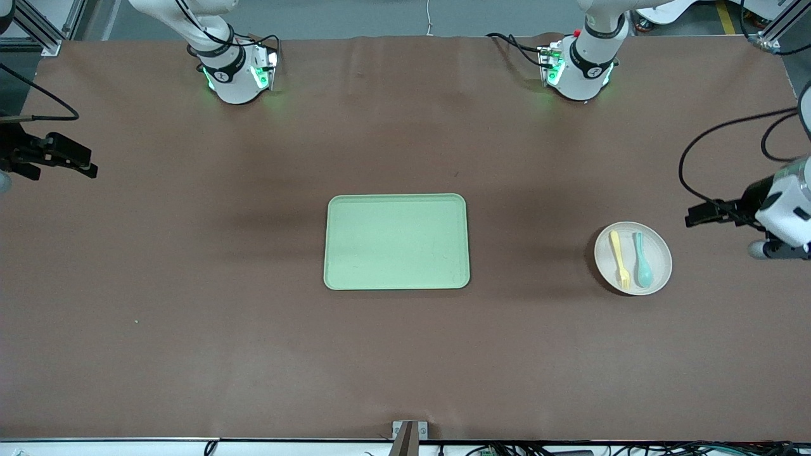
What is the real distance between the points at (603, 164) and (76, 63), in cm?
169.7
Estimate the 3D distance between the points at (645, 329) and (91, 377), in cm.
137.1
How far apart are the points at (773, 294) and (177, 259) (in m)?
1.557
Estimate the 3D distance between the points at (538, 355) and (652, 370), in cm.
27.3
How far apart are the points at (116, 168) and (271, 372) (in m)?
0.777
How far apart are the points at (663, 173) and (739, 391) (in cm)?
58.3
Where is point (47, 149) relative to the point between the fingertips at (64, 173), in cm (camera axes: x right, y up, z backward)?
6.9, 1.7, 11.4
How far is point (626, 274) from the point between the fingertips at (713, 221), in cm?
33.3
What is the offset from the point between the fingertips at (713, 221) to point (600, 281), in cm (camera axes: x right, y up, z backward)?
-5.7, -14.9, -31.6
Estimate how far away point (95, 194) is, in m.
1.200
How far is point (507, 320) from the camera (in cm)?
105.4
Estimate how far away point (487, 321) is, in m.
1.057
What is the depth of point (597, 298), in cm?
106.9
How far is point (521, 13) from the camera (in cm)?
252.0
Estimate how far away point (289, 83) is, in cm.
133.6
